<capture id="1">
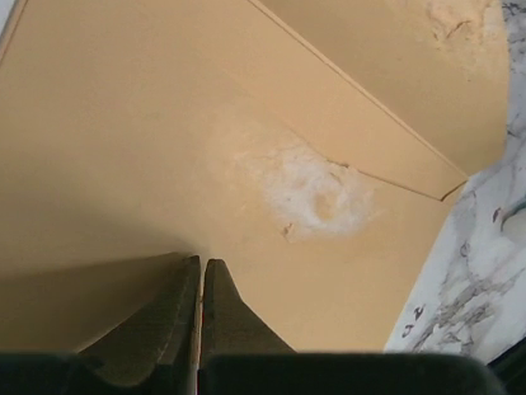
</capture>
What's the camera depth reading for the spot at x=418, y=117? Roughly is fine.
0.20 m
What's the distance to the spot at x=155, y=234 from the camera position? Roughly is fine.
0.14 m
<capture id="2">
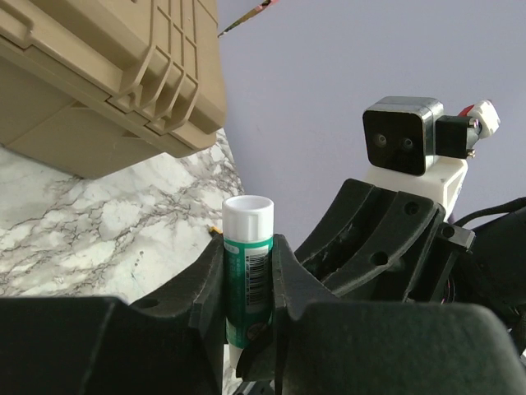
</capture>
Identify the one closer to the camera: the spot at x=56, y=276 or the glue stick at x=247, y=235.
the glue stick at x=247, y=235
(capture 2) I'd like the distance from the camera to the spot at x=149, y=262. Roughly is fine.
0.47 m
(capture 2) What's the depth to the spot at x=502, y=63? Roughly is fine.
0.59 m
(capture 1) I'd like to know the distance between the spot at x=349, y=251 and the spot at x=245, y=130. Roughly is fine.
0.08 m
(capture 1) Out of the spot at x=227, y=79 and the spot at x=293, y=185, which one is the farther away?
the spot at x=293, y=185
